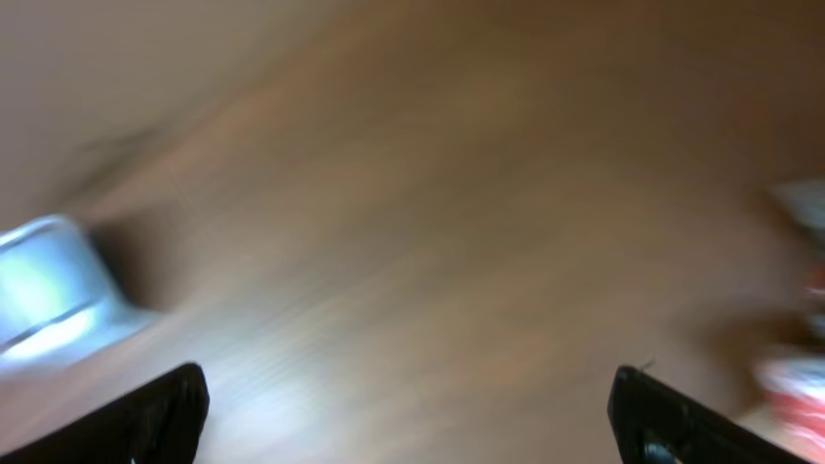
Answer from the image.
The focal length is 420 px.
Input: Which way is the scanner at (52, 303), left or right of the gripper jaws? Tell me briefly.
Output: Relative to the gripper, the scanner at (52, 303) is on the left.
Input: How far must you still advance to be level with the scanner at (52, 303) (centimeters)? Roughly is fine. Tell me briefly.
Output: Looking down the gripper's axis, the fingertips are behind the scanner at (52, 303) by 23 centimeters.
